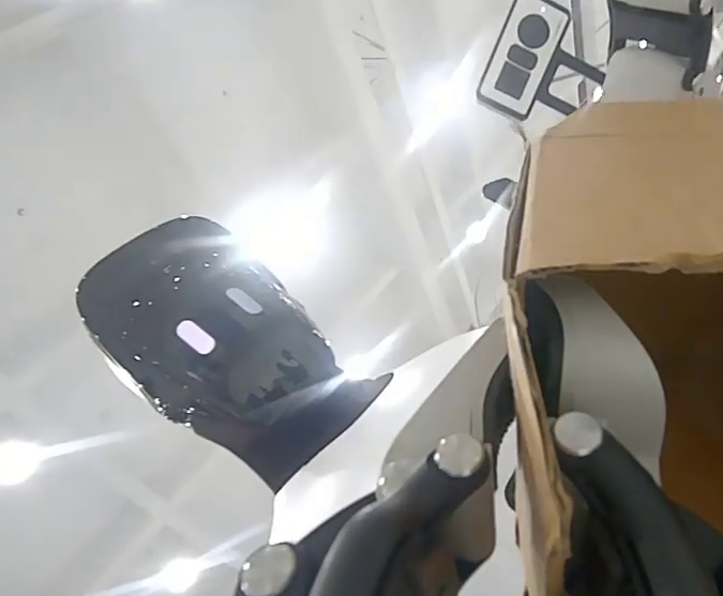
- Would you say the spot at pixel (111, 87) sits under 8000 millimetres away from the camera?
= yes
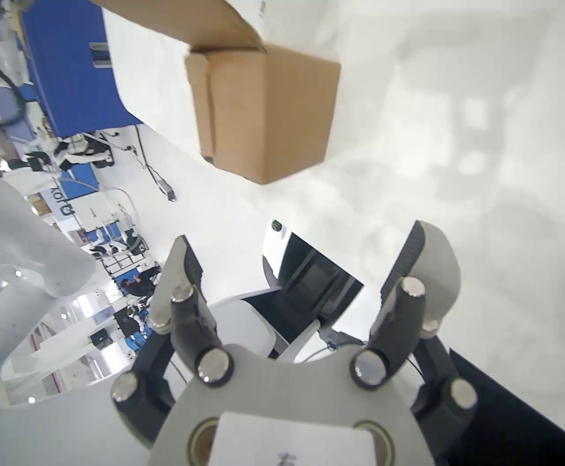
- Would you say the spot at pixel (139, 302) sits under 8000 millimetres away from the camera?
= yes
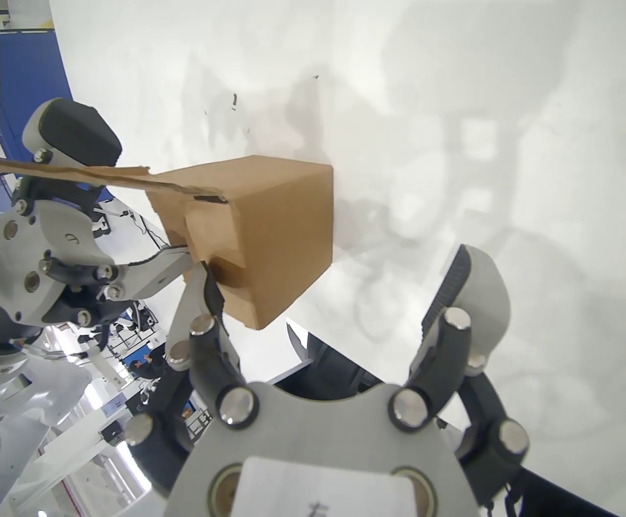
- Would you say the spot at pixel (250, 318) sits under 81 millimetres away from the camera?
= no
